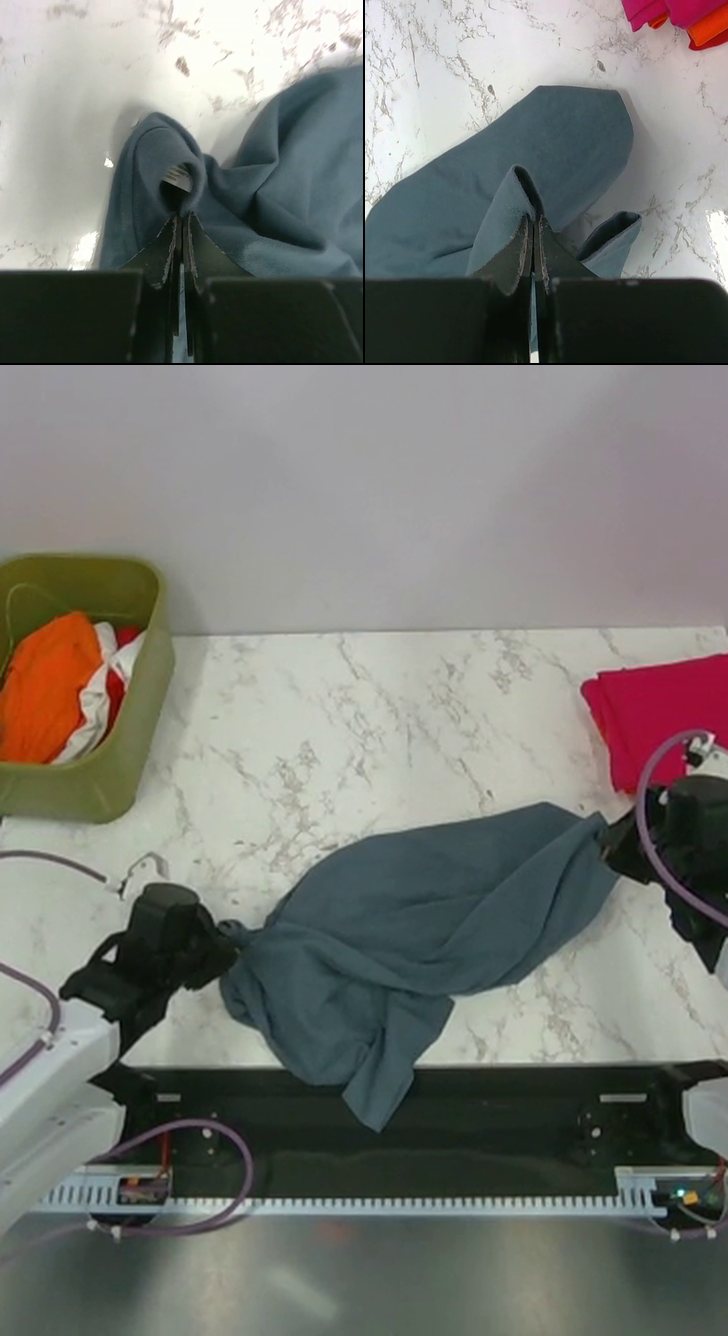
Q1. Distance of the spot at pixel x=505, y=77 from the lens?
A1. 33 centimetres

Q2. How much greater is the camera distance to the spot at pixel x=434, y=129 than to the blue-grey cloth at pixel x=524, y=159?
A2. 7 centimetres

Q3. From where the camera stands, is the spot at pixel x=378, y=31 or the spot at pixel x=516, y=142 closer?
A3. the spot at pixel x=516, y=142

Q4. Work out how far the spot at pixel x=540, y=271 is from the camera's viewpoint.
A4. 8 centimetres

